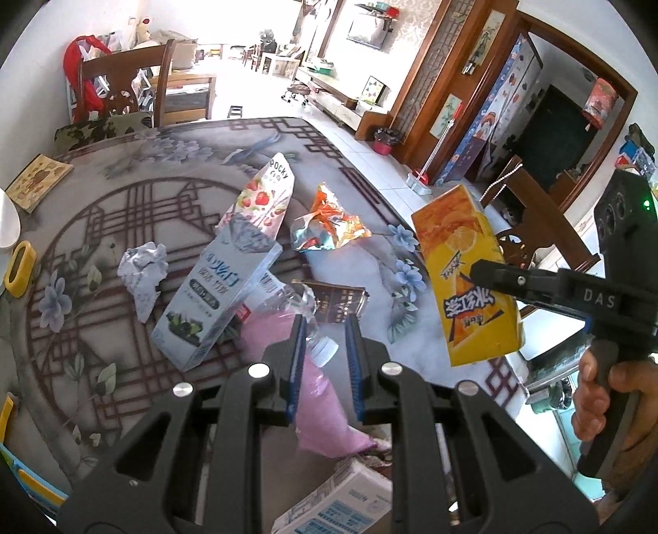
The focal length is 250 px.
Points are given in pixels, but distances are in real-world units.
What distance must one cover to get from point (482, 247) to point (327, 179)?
379 mm

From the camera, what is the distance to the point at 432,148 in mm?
2189

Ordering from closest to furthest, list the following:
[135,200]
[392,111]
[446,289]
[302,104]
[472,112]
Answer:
1. [446,289]
2. [135,200]
3. [472,112]
4. [392,111]
5. [302,104]

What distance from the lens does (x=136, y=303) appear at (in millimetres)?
205

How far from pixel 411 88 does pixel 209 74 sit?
194.4cm

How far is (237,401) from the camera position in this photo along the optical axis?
0.061m

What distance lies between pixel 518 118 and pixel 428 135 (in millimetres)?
1643

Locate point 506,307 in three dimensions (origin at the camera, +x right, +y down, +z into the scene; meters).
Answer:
(0.118, 0.033, 0.134)

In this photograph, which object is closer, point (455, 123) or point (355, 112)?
point (455, 123)

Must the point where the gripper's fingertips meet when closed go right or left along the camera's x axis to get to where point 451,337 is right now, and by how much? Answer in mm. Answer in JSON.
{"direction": "right", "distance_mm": 90}

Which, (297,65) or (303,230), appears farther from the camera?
(297,65)

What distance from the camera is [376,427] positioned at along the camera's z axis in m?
0.228

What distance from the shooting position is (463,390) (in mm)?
61

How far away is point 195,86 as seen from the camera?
1525mm

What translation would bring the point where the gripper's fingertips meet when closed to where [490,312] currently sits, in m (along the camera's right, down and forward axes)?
(0.110, 0.002, 0.011)

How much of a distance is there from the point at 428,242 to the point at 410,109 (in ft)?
8.739

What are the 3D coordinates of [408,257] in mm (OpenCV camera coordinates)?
(137, 0, 413)

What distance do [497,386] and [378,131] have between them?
101.78 inches

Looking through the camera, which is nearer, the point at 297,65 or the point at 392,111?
the point at 392,111

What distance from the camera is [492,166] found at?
2.880m

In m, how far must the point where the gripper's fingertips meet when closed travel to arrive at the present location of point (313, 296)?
0.146

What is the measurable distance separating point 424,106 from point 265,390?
2649 millimetres

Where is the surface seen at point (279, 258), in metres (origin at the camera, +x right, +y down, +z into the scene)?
(-0.063, 0.000, 0.333)

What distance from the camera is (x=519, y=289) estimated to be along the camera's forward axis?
11.9 cm

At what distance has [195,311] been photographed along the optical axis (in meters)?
0.191

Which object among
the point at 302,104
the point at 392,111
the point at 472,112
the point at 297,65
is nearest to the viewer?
the point at 472,112

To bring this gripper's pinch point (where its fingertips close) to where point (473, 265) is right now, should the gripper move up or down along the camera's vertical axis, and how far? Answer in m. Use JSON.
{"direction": "up", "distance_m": 0.030}
